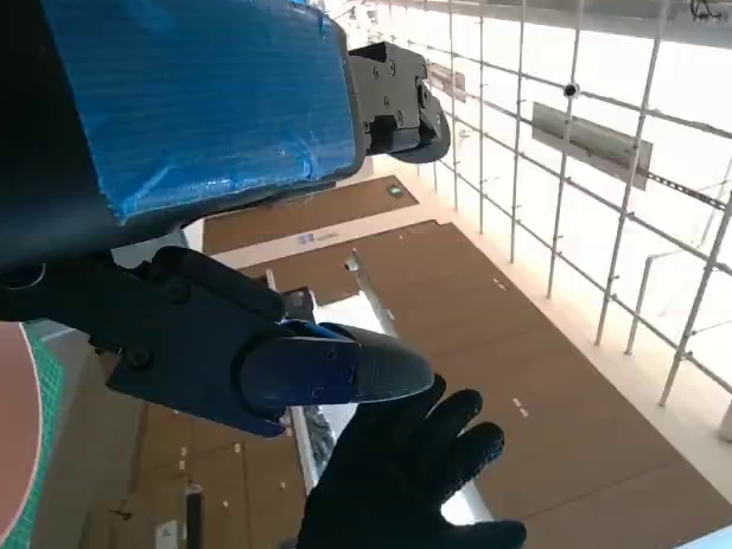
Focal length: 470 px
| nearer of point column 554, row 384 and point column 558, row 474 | Point column 558, row 474. |
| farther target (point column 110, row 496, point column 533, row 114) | Point column 533, row 114. |
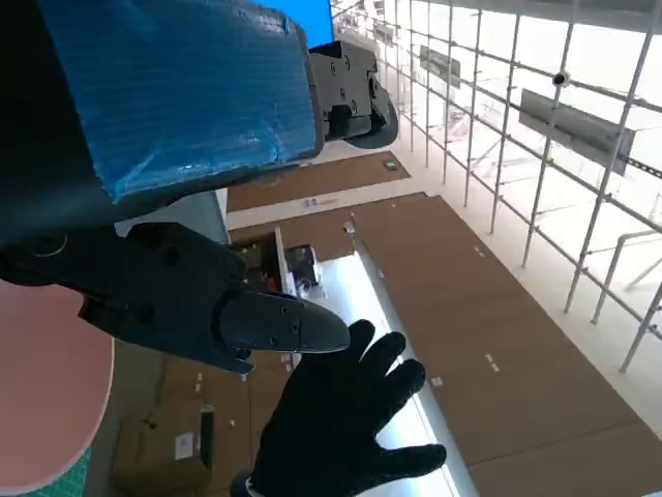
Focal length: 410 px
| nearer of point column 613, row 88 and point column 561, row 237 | Point column 613, row 88. |
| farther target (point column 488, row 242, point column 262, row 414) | Point column 488, row 242. |
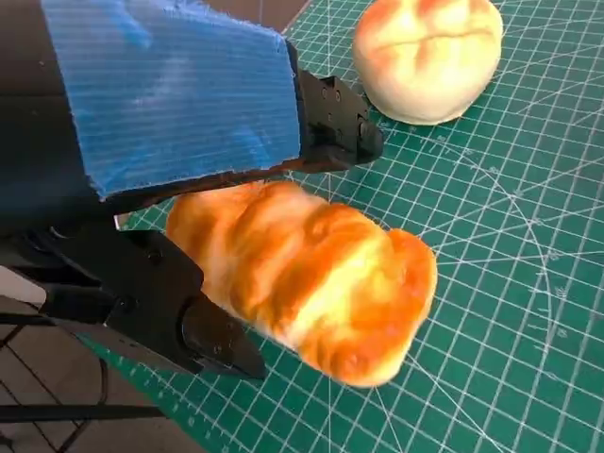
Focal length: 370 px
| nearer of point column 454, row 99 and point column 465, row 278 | Point column 465, row 278. |
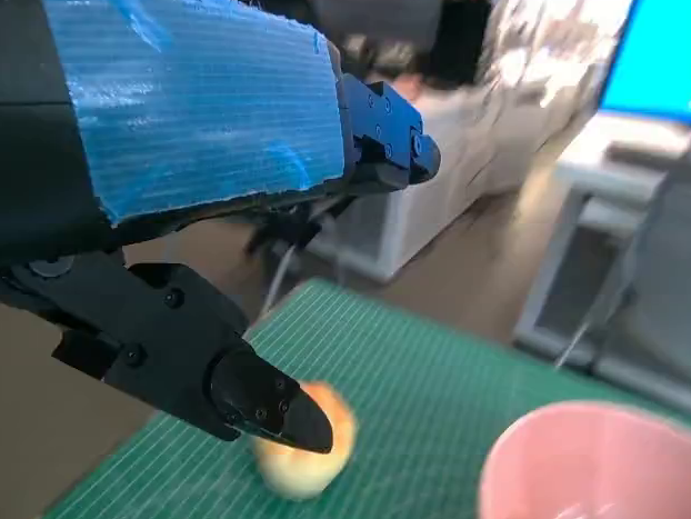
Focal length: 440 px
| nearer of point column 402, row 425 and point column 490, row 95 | Point column 402, row 425. |
